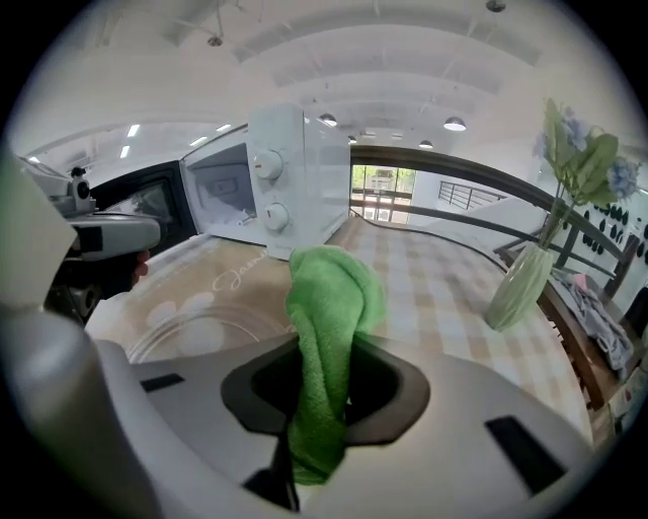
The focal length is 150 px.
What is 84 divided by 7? 84 divided by 7 is 12.
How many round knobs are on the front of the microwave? Two knobs.
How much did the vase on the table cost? I can't tell what the vase cost from a photo.
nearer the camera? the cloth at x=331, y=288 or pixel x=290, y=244 The cloth at x=331, y=288 is closer.
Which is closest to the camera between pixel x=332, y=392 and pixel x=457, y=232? Should be pixel x=332, y=392.
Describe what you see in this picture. A gripper holds a green cloth over a table with a checkered covering, where a white microwave stands with its door open and a pale green vase holds blue flowers, in a bright room with a white ceiling.
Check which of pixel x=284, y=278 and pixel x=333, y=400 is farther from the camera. My answer is pixel x=284, y=278.
